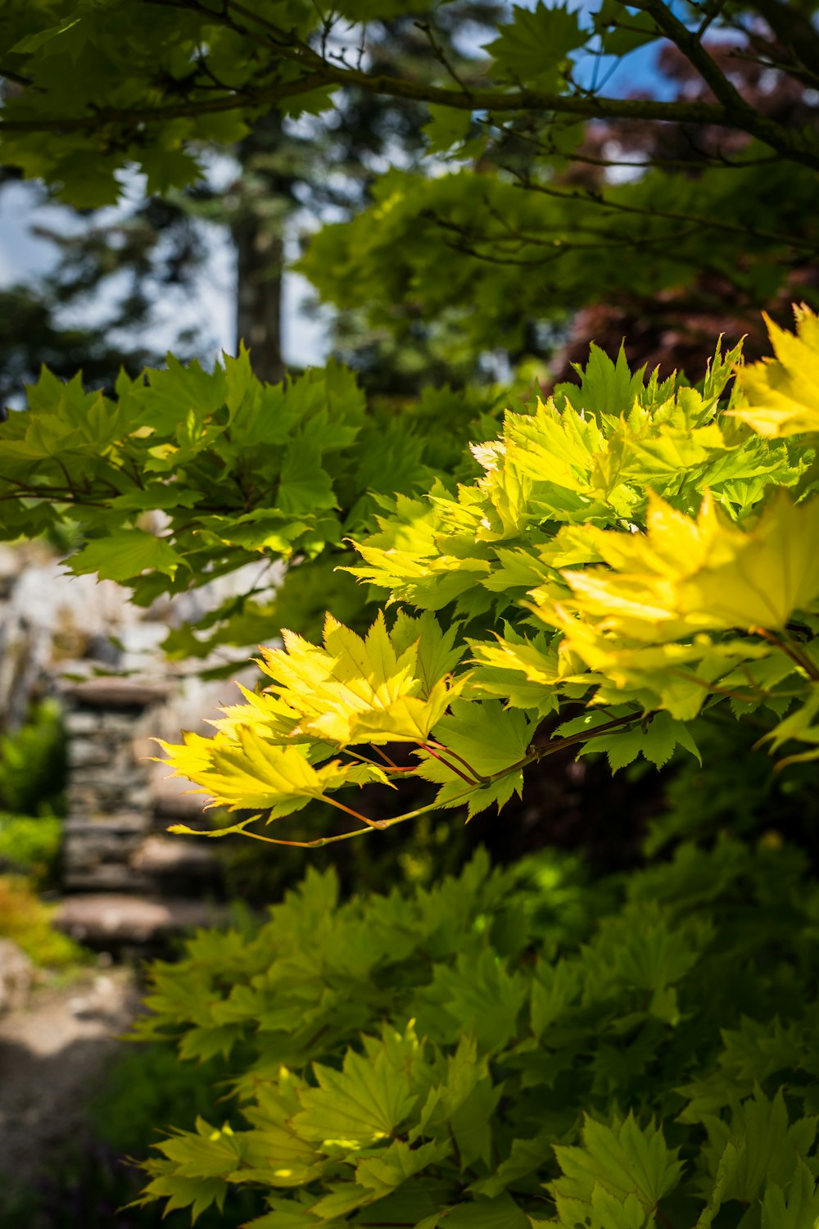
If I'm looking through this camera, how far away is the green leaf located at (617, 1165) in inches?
Roughly 27 inches.

